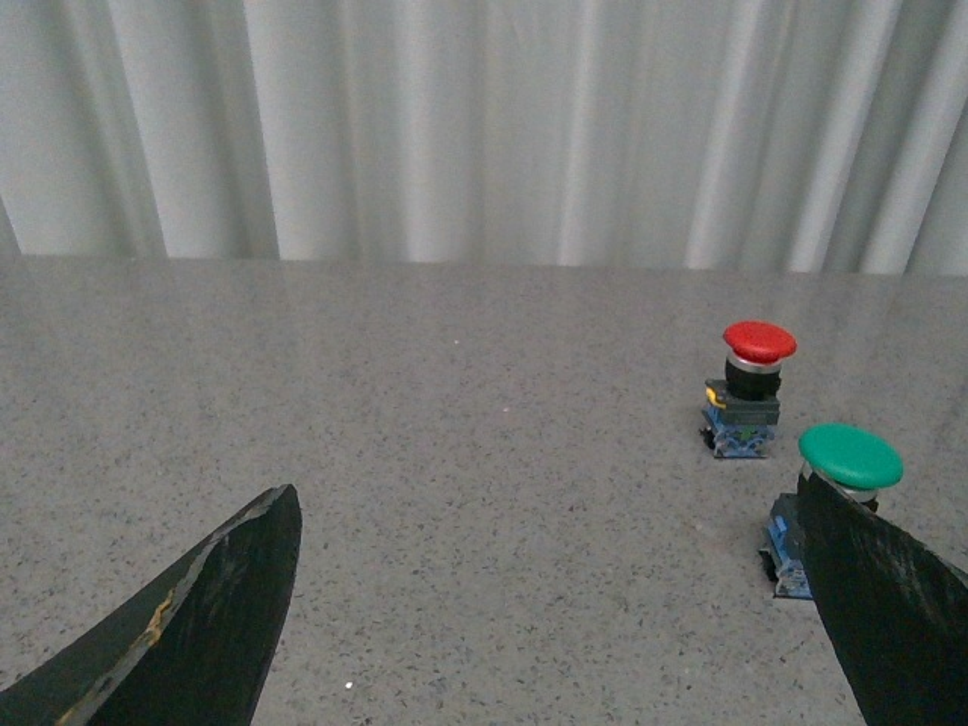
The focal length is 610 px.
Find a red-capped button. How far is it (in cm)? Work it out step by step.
Location: (758, 341)
Endpoints: (724, 331), (792, 353)
Size in the image = √((792 − 724)² + (353 − 331)²) = 71 px
True size ≈ 3.7 cm
Depth = focal length × true size / size in the image = 610 × 3.7 / 71 = 31.8 cm
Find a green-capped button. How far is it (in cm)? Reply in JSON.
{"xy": [844, 452], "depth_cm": 24.3}
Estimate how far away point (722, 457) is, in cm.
36.3
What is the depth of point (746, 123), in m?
0.58
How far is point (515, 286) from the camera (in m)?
0.60
